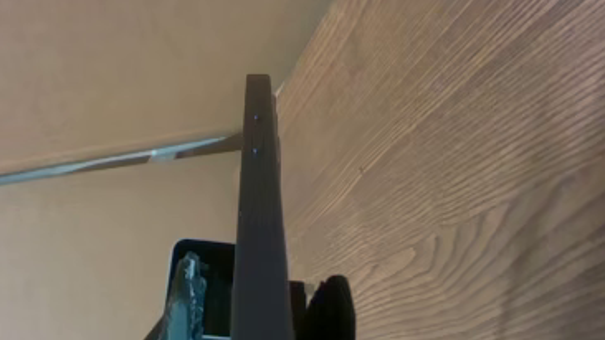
Taking depth into account, what's the distance between the surface at [209, 198] and the surface at [508, 261]?
(a) 0.672 m (b) 0.411 m
(a)

From where the camera stands, is the surface at [600, 118] or the surface at [508, 261] closer?
(a) the surface at [508, 261] (b) the surface at [600, 118]
(b)

What's the depth of the surface at [19, 264] in this frame?
(a) 1.592 m (b) 0.446 m (c) 0.843 m
(c)

Distance between the surface at [407, 276] and the surface at [600, 118] please
(a) 0.084 m (b) 0.247 m (c) 0.049 m (d) 0.144 m
(b)

Estimate the distance that separates the surface at [19, 264] and the surface at [581, 264].
(a) 1.666 m (b) 0.818 m
(b)

